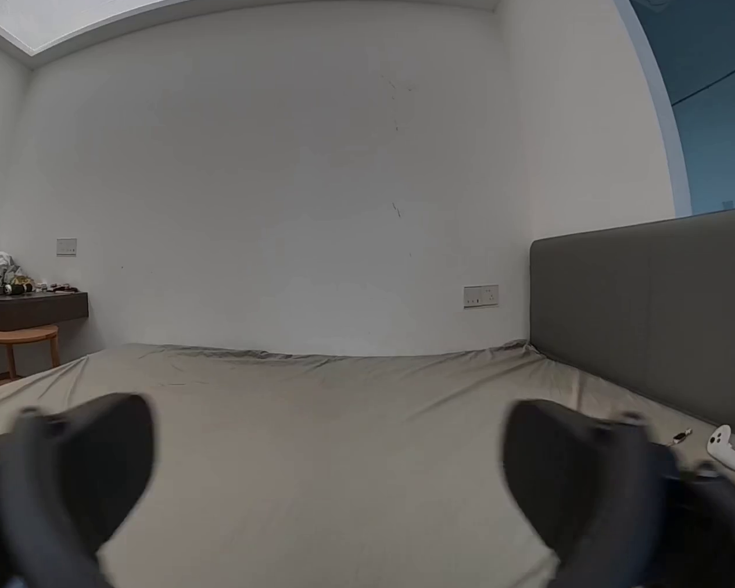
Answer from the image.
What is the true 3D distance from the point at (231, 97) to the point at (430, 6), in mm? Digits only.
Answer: 1242
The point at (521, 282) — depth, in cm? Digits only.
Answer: 151.1
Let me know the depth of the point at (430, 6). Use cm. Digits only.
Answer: 135.4
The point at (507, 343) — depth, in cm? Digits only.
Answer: 153.4
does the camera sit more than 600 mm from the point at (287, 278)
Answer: Yes.
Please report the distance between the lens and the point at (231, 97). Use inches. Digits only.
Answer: 52.6
